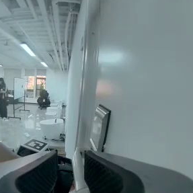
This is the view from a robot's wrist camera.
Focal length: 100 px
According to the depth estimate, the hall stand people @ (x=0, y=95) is 263.4 cm from the camera.
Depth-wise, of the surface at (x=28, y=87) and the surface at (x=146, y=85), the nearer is the surface at (x=146, y=85).
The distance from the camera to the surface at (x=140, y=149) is 12.3 cm.
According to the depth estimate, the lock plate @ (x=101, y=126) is 22.8 cm from the camera.
